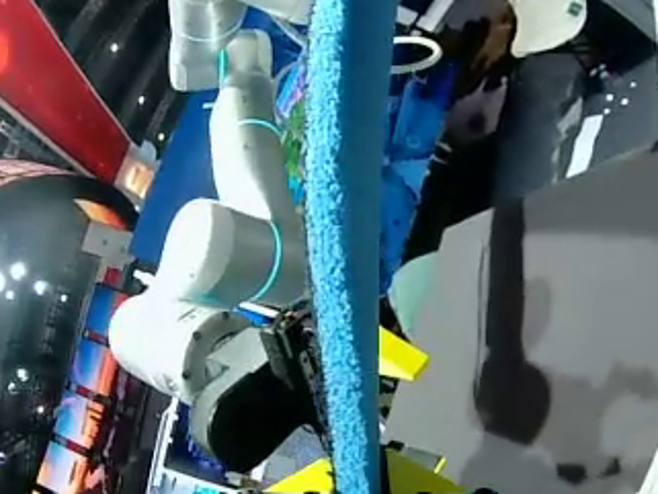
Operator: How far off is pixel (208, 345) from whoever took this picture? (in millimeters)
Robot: 350 millimeters
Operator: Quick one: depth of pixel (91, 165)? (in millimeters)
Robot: 5638 millimeters
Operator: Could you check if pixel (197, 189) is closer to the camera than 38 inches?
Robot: No
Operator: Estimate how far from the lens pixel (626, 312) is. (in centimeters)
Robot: 36.0 centimeters
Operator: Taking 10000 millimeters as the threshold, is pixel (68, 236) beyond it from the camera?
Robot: No
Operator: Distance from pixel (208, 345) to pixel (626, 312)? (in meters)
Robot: 0.402 meters
